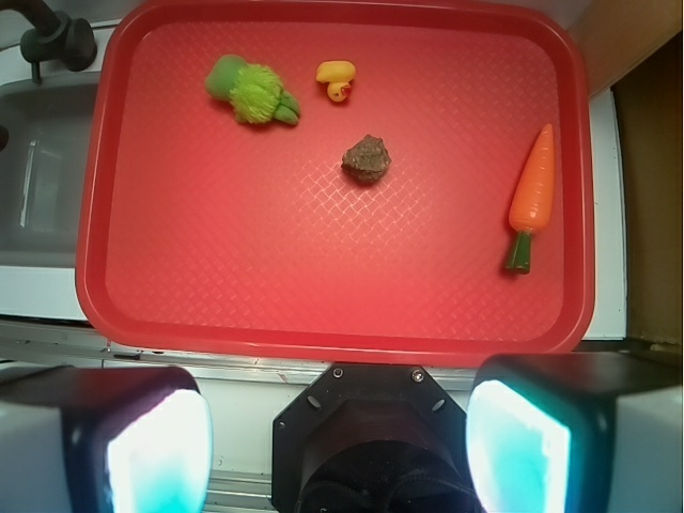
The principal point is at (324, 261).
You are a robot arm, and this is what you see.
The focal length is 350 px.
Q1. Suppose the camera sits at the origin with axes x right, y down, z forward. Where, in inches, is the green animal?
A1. (-2.3, -5.3, 10.7)

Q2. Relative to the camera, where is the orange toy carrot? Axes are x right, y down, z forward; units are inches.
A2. (6.2, -2.0, 10.3)

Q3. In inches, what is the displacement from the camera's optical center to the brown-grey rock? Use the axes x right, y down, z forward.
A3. (1.2, -3.1, 10.5)

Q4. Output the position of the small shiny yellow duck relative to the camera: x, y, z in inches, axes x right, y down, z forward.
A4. (0.4, -5.7, 11.0)

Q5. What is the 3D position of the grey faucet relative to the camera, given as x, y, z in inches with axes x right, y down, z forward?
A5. (-10.8, -8.8, 12.3)

